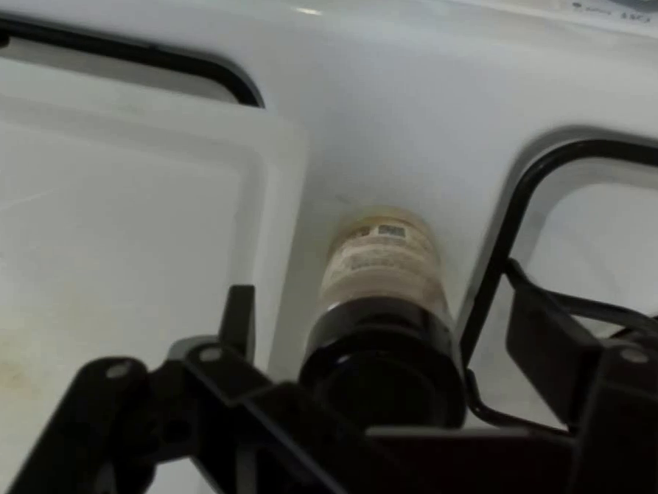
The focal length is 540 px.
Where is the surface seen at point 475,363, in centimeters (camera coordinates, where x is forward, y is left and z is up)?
(26.5, -6.9, -5.6)

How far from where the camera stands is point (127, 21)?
0.20m

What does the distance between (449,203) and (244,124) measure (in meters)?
0.09

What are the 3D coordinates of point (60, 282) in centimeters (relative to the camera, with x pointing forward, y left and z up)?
(22.2, 11.5, -1.5)

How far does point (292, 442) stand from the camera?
0.276 feet

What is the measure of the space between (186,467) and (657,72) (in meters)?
0.26

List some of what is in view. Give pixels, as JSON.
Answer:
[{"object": "clear jar", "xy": [383, 270]}]

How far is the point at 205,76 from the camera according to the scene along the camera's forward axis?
211 millimetres

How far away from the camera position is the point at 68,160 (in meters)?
0.20

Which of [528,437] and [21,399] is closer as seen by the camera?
[528,437]

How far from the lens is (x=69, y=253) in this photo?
215 millimetres

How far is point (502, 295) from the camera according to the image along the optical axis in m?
0.24

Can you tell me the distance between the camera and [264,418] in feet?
0.29

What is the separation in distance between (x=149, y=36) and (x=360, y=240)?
0.11 metres

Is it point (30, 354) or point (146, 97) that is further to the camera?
point (30, 354)

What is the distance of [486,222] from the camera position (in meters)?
0.23

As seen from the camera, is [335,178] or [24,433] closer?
[335,178]

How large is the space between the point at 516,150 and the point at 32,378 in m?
0.23
